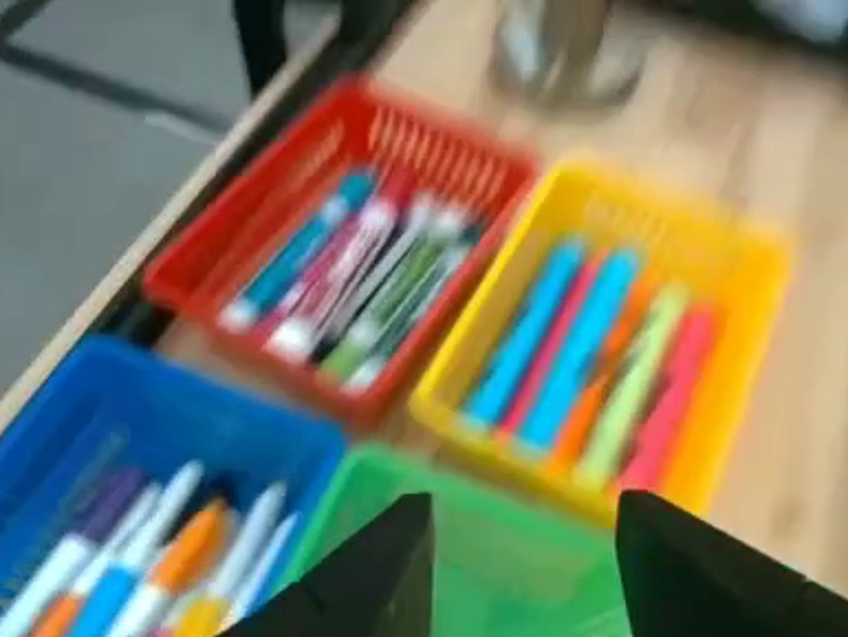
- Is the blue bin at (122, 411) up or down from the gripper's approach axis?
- Down
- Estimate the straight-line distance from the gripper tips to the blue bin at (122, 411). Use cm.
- About 23.9cm
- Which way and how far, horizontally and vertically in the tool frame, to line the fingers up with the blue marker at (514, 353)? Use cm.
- Right by 1.0cm, down by 3.2cm
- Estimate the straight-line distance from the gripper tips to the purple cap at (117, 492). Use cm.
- About 23.2cm
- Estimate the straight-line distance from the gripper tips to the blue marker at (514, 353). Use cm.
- About 21.3cm
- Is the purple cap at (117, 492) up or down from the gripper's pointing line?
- Down
